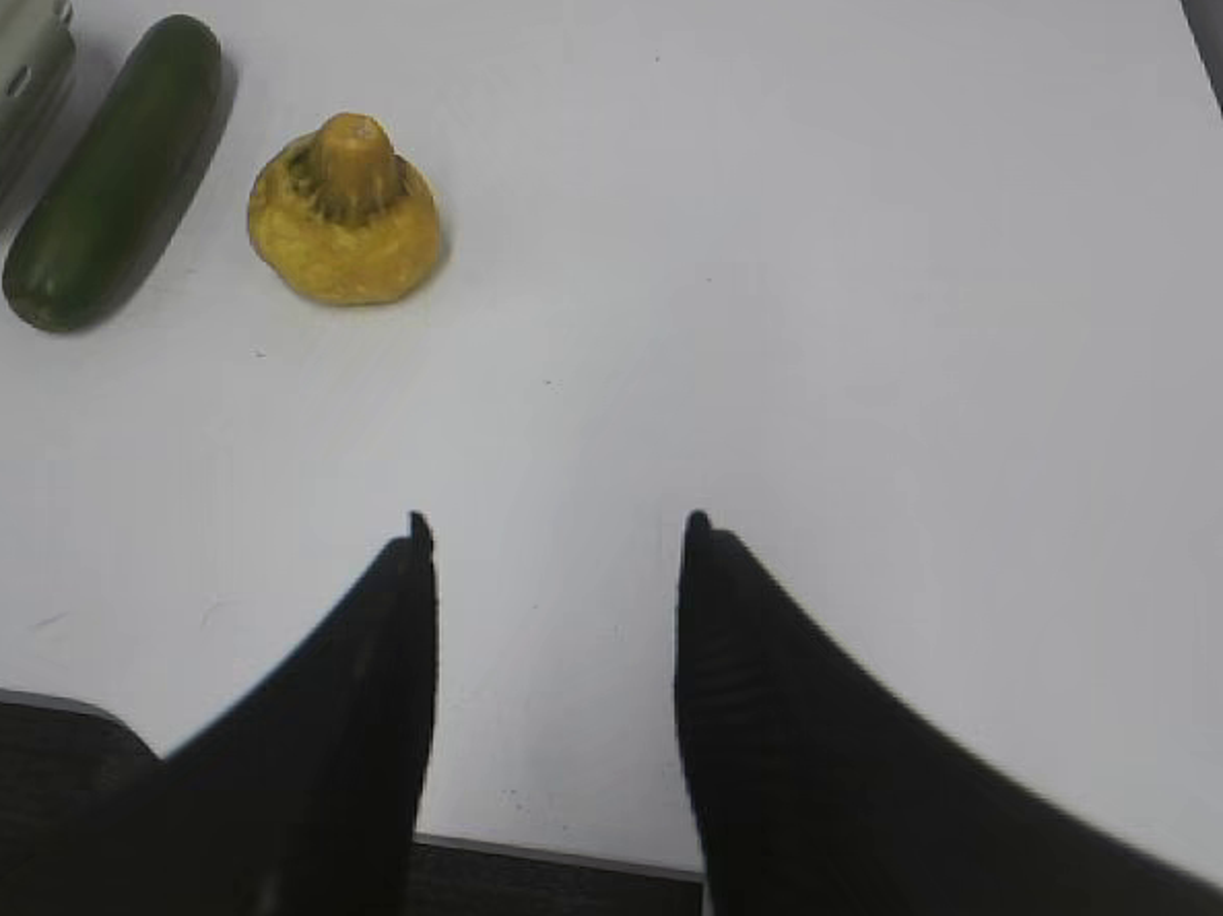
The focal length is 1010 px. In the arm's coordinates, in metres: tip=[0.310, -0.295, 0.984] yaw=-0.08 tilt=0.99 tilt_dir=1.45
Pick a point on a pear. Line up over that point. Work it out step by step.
Pear: pixel (347, 213)
Where the gripper would land: (509, 867)
Offset right in the image ≈ -0.063 m
Offset up in the image ≈ 0.214 m
Image right, in the arm's axes = (cos(yaw), sin(yaw)) = (cos(-0.08), sin(-0.08)) = (0.997, -0.080)
Image up, in the arm's axes = (-sin(yaw), cos(yaw)) = (0.080, 0.997)
Move = offset right * image right + offset up * image up = -0.063 * (0.997, -0.080) + 0.214 * (0.080, 0.997) = (-0.046, 0.218) m
Goal = tip + move = (0.310, -0.295) + (-0.046, 0.218) = (0.264, -0.077) m
Distance to move = sqrt((-0.046)^2 + 0.218^2) = 0.223 m
Lined up already (within 0.02 m)? 0.223 >= 0.02, so no
